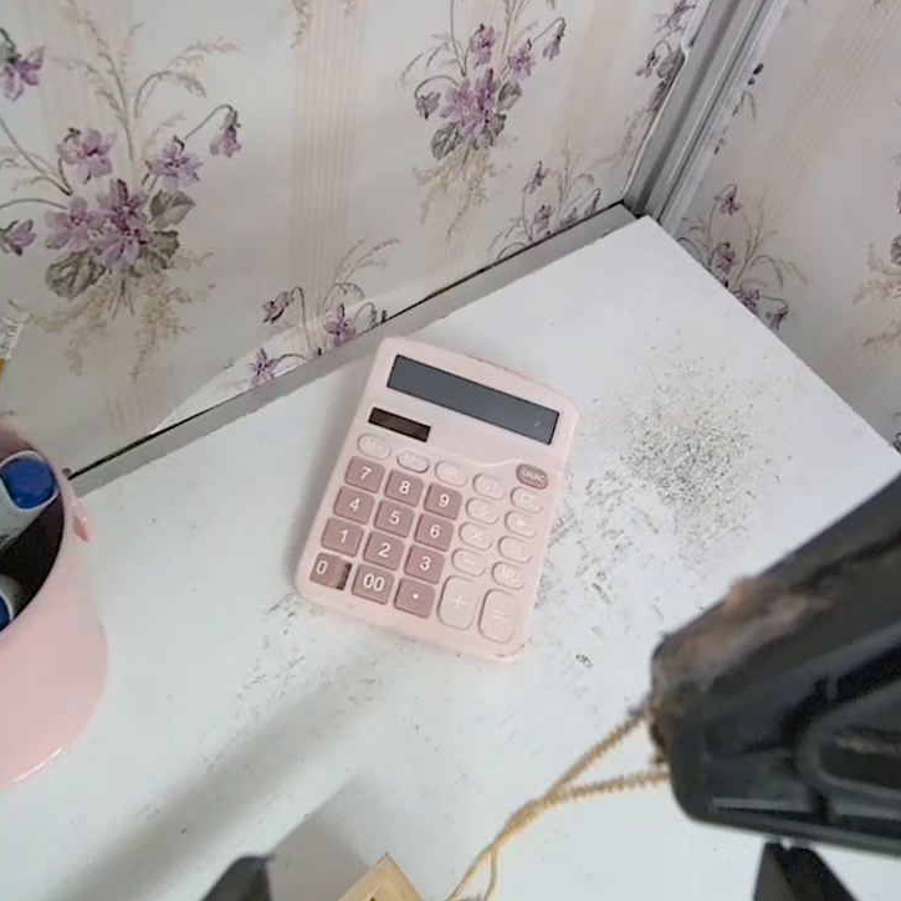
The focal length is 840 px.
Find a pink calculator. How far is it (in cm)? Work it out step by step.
Location: (440, 491)
Edge pixels: (401, 631), (490, 366)
Apparent span = sqrt((490 - 401)^2 + (631 - 366)^2) = 280 px
Real span: about 14.6 cm
Distance from the camera = focal length * real span / apparent span = 840 * 14.6 / 280 = 43.8 cm
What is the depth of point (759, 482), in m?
0.54
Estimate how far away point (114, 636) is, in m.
0.38
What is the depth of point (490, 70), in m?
0.48
